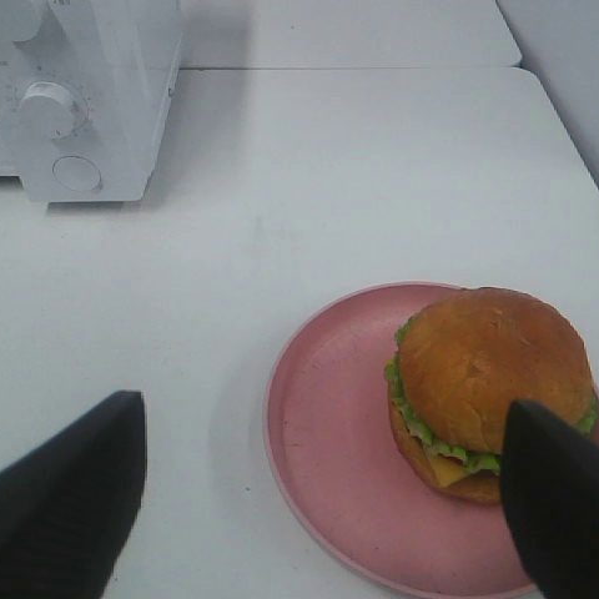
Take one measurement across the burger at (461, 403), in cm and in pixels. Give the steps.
True size: about 11.7 cm
Edges: (400, 450), (569, 323)
Size in the image = sqrt((569 - 400)^2 + (450 - 323)^2) = 211 px
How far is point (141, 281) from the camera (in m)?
0.48
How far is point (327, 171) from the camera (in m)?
0.58
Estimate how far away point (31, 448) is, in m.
0.39
